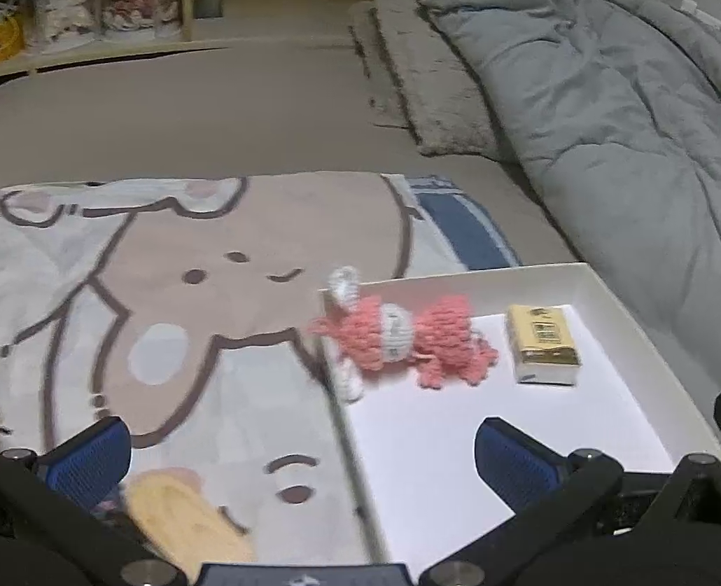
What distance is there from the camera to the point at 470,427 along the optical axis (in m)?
0.37

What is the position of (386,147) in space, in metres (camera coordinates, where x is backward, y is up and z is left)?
(-0.740, 0.211, -0.041)

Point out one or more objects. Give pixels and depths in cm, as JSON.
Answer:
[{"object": "cartoon-print blanket", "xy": [59, 294], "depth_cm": 41.4}]

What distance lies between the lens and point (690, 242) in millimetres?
468

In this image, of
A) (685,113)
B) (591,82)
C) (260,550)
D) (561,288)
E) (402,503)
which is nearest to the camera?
(260,550)

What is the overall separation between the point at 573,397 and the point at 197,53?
0.88 metres

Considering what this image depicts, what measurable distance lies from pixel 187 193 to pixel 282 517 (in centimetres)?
37.1

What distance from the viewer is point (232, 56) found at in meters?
0.89

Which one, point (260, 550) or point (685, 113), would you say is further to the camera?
point (685, 113)

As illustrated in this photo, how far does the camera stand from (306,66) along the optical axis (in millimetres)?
898

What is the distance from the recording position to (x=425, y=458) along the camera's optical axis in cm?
34.9

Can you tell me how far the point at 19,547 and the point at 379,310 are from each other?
1.086ft

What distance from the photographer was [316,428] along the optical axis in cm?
35.9

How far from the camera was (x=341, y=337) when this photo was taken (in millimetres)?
383

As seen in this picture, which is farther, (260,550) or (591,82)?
(591,82)

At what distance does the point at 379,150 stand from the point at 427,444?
487 mm

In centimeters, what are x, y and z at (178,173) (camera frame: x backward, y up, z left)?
(-59.7, 14.7, 22.0)

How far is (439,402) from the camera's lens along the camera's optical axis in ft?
1.27
